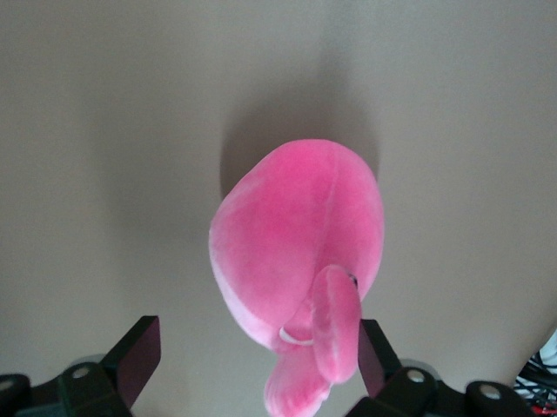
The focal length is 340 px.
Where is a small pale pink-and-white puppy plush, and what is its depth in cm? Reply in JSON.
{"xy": [297, 232], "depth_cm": 22.2}
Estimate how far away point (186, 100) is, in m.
0.299
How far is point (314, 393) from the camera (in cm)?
21.4
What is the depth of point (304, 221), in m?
0.222
